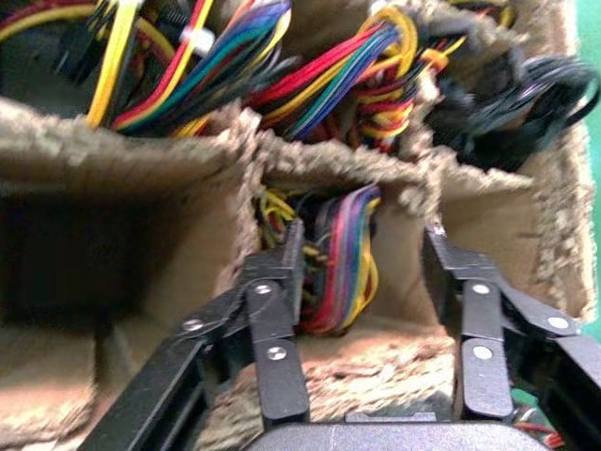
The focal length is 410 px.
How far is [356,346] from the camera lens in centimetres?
18.3

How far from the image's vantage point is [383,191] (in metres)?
0.20

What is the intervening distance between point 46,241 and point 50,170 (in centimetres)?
20.3

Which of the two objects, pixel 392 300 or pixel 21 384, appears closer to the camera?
pixel 21 384

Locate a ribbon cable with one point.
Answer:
(341, 268)

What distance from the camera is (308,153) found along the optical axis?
16.9 cm

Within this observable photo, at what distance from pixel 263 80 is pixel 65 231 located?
0.27 m

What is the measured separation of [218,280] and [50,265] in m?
0.23

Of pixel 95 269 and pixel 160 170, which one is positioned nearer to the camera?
pixel 160 170

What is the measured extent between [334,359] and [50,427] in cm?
9.5

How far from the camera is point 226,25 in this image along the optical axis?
123 millimetres

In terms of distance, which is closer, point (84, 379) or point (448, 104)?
point (84, 379)

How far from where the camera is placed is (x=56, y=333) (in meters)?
0.23

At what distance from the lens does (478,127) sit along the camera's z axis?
0.651ft

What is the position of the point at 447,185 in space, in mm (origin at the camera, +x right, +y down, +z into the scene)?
(83, -23, 225)

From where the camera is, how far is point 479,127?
0.651ft

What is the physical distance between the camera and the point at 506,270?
0.25 m

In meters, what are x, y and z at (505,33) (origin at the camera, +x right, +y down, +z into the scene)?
(0.108, -0.101, 0.205)
